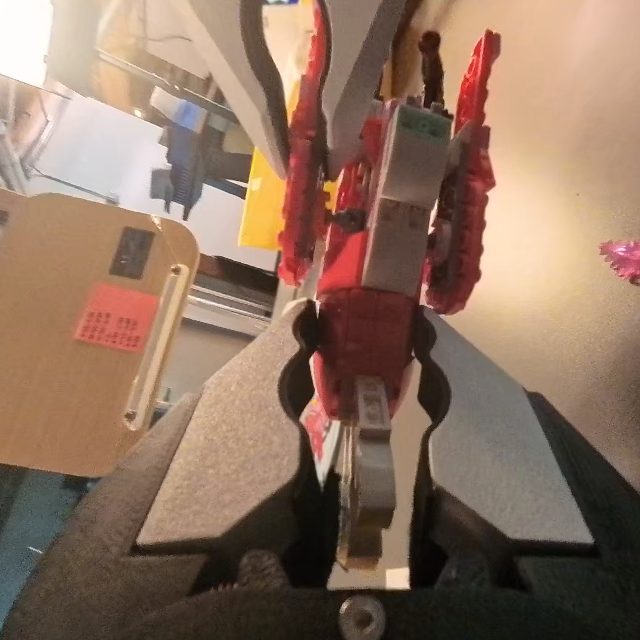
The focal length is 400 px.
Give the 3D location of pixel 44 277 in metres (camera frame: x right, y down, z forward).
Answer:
(-0.343, -0.049, 0.561)

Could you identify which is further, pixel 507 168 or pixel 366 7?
pixel 507 168

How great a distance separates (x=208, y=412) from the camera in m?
0.090

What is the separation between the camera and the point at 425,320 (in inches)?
4.75

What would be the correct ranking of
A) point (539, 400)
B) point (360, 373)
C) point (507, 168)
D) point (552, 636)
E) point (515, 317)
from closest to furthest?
point (552, 636)
point (539, 400)
point (360, 373)
point (515, 317)
point (507, 168)

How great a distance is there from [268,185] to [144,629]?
1.636ft

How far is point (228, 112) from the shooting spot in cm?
101.3

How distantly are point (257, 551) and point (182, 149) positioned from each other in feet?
8.594

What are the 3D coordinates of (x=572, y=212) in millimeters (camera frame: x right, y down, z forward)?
(103, -43, 154)

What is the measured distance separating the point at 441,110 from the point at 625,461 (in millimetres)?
118

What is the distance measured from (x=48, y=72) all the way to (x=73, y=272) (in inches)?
23.52

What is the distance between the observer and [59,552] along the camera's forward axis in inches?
2.52

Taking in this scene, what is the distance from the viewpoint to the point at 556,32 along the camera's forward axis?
0.201 m

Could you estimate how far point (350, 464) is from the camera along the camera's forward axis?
100 millimetres

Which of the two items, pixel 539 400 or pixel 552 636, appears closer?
pixel 552 636

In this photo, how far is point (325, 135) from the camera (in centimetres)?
11.9

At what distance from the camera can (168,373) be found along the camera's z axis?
4.171m
